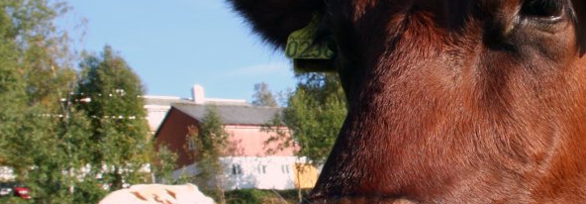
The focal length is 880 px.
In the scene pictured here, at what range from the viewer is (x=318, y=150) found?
55.1m

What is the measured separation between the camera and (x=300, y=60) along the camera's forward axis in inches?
147

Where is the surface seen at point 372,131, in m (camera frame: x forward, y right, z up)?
(2.10, 0.19, -0.07)

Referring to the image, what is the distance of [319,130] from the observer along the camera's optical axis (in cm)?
5533

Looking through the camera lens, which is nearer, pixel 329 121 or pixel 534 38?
pixel 534 38

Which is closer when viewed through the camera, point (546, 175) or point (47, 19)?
point (546, 175)

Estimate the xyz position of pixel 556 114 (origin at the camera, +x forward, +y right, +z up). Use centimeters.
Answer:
(227, 70, -3)

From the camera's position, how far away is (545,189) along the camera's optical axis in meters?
2.19

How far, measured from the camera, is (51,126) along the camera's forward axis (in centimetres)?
4894

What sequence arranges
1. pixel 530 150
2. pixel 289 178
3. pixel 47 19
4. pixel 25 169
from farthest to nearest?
1. pixel 289 178
2. pixel 47 19
3. pixel 25 169
4. pixel 530 150

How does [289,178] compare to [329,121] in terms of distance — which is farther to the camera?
[289,178]

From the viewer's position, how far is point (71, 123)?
48.2 m

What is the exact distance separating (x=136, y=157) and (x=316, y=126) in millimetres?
11214

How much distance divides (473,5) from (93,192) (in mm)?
45338

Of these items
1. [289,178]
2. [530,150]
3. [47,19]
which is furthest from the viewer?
[289,178]

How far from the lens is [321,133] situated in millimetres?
55095

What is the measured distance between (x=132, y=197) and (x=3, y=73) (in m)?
30.7

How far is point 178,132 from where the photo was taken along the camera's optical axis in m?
76.3

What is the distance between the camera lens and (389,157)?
2.03 meters

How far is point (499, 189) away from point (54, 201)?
1736 inches

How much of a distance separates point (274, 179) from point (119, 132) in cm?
1769

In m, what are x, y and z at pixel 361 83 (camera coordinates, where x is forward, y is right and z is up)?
(2.37, 0.19, 0.05)

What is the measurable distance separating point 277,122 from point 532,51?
203 ft
